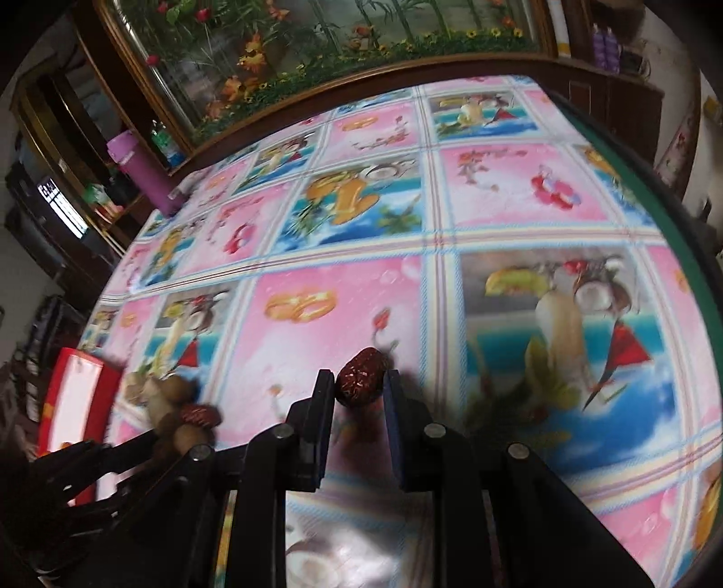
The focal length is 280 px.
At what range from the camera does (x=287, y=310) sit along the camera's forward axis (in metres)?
0.179

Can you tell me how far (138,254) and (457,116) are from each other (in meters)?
0.576

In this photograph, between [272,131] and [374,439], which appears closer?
[374,439]

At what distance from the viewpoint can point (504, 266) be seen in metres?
0.142

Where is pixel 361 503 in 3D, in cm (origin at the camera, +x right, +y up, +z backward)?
(0.1, -8.6, -10.0)

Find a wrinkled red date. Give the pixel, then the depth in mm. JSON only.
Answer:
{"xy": [360, 376], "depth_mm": 114}

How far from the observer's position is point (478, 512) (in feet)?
0.145

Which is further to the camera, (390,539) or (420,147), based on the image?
(420,147)

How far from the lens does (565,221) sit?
0.467 feet

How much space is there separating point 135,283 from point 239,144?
1055 mm

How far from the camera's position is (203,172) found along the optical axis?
0.537 meters

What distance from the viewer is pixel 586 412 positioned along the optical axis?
85mm

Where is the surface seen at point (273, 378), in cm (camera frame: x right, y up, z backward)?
(-4.9, -4.2, -15.3)

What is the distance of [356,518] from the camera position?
9.6 cm

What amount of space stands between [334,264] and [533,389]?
14.2 centimetres

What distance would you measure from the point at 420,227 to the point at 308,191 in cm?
13.9

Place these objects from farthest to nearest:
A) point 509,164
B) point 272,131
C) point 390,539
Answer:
point 272,131
point 509,164
point 390,539

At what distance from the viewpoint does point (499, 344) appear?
4.71 inches
